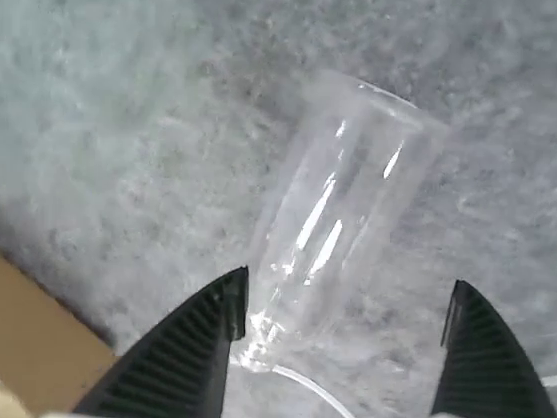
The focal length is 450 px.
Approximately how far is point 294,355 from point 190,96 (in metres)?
0.119

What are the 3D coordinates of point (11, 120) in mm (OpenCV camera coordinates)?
(-115, -38, 203)

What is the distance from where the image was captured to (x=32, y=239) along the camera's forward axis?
218 millimetres

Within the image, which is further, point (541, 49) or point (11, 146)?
point (11, 146)

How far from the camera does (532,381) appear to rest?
83mm

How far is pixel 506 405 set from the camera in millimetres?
78

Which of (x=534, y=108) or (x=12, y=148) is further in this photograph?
(x=12, y=148)

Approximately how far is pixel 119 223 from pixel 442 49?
0.149 m

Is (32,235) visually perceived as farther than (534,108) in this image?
Yes

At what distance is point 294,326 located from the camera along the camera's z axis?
196 mm

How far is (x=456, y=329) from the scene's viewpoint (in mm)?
103

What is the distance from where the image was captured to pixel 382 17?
0.154 m

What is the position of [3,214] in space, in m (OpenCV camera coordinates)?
(-0.128, 0.003, 0.218)

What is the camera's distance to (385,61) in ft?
0.517

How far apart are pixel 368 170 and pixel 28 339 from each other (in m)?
0.161

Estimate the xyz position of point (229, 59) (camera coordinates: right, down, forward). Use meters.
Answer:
(-0.018, -0.056, 0.171)

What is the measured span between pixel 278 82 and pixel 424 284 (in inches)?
3.81

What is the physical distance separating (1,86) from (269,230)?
130 mm

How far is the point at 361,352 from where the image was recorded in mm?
191

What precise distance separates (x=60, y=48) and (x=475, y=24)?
15.8 cm

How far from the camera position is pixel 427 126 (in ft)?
0.524
